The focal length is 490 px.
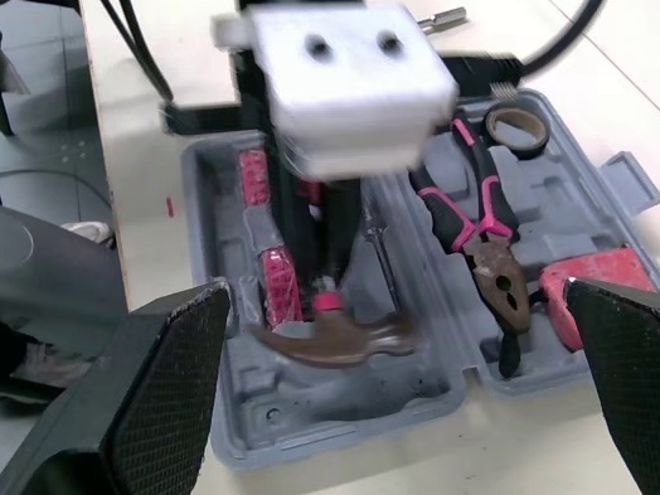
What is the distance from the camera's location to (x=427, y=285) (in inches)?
10.28

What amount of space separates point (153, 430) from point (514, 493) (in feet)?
0.674

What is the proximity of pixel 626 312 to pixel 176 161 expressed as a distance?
307 mm

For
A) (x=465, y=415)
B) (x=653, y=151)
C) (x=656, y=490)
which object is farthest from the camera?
(x=653, y=151)

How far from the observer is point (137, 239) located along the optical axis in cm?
30.5

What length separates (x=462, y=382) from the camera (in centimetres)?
23.2

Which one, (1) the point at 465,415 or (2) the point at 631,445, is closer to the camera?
(2) the point at 631,445

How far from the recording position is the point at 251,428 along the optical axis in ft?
0.755

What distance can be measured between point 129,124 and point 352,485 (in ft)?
0.927

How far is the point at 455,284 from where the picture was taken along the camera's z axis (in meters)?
0.262

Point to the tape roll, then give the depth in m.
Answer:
(513, 122), 0.336 m

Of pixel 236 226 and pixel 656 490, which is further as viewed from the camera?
pixel 236 226

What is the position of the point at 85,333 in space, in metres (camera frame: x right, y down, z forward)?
(-0.212, 0.074, 0.436)

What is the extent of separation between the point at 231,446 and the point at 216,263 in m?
0.100

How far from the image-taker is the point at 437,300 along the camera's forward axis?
0.256 m

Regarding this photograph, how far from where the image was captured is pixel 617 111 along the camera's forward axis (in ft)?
1.154

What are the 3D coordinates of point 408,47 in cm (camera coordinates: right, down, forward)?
(2.0, -5.0, 12.4)

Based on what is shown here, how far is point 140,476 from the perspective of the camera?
0.204 ft
